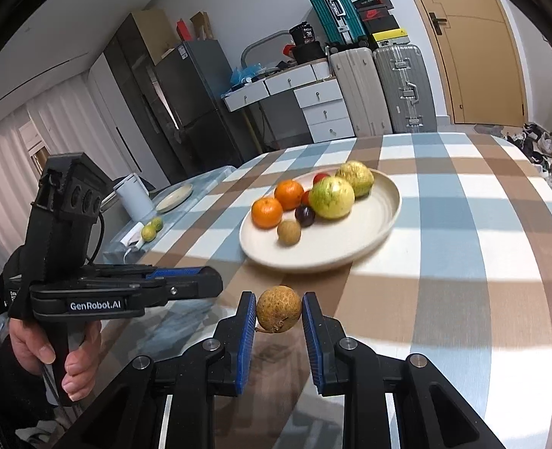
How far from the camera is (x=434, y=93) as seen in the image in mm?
1489

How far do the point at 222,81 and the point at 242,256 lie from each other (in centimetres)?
222.9

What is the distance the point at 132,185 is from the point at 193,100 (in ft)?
4.439

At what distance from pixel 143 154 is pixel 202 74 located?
1630mm

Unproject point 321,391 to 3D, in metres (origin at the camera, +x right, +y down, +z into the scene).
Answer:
(0.015, 0.053, 0.061)

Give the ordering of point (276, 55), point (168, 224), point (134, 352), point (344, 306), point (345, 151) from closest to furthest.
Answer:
1. point (344, 306)
2. point (134, 352)
3. point (345, 151)
4. point (168, 224)
5. point (276, 55)

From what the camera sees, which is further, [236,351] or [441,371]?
[441,371]

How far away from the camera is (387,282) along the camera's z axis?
0.181 m

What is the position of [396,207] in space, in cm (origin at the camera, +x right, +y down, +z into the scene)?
(12.9, -2.0, 22.9)

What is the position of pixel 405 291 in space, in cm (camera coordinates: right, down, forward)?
(10.7, 5.3, 16.7)

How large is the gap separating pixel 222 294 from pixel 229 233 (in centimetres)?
12.9

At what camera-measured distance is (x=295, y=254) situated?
25.4 centimetres

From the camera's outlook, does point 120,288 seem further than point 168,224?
No

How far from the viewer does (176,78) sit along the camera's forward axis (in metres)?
1.801

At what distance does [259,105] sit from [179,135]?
950 millimetres

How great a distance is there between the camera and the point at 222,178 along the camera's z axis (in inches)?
40.66

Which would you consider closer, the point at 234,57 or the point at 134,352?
the point at 134,352

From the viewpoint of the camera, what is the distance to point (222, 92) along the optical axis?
192.9 centimetres

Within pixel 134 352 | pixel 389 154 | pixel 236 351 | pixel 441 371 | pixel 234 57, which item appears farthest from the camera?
pixel 234 57

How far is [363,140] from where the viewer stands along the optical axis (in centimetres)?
48.4

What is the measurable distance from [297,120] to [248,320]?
2369 mm

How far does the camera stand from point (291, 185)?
1.055 feet

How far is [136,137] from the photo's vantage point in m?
2.626
